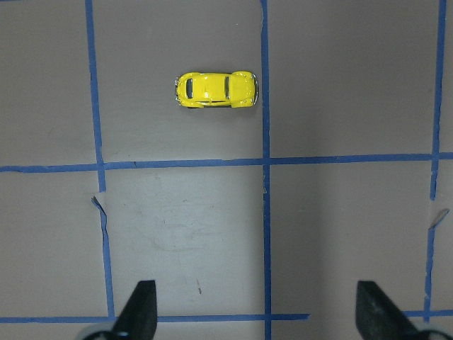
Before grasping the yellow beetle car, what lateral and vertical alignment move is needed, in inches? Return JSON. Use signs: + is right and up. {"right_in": -2.2, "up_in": 5.2}
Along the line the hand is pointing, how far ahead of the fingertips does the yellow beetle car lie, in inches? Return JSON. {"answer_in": 11.3}
